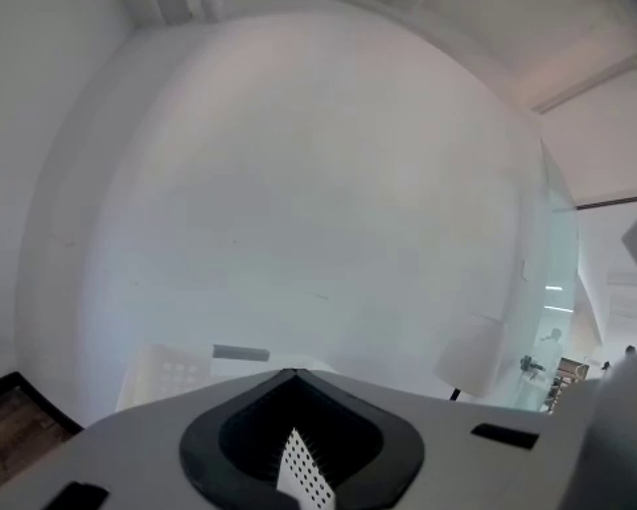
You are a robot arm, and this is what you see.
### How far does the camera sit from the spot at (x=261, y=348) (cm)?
~51.0 cm

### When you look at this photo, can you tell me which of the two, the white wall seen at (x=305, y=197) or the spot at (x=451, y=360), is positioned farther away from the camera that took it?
the white wall seen at (x=305, y=197)

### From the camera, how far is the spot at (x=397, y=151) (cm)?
~63.2 cm

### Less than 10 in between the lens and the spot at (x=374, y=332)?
no

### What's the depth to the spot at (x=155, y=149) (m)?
~0.462 m

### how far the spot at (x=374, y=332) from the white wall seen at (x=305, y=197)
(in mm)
~453 mm

